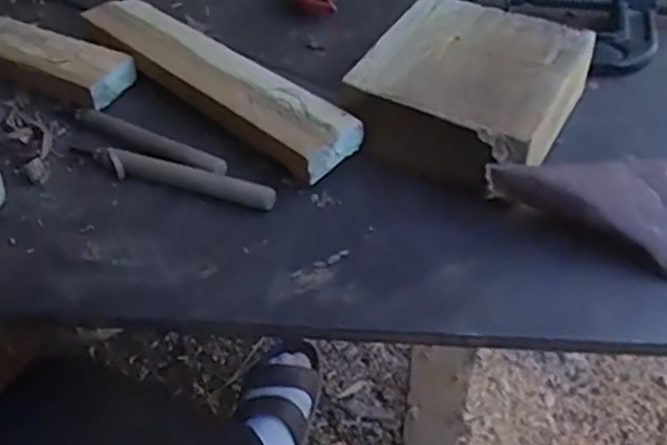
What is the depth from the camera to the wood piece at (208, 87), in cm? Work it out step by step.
Edge pixels: (91, 8), (344, 160)
Physical size across the line of sight ≈ 17.8 cm
Size in pixels = √((344 - 91)² + (160 - 8)²) = 295 px
Focal length ≈ 700 px
Depth = focal length · physical size / size in pixels = 700 · 17.8 / 295 = 42.2 cm
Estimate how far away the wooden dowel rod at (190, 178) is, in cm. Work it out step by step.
Edge pixels: (110, 158), (275, 200)
Physical size across the line of sight ≈ 9.2 cm
Size in pixels = √((275 - 110)² + (200 - 158)²) = 170 px
Depth = focal length · physical size / size in pixels = 700 · 9.2 / 170 = 37.9 cm
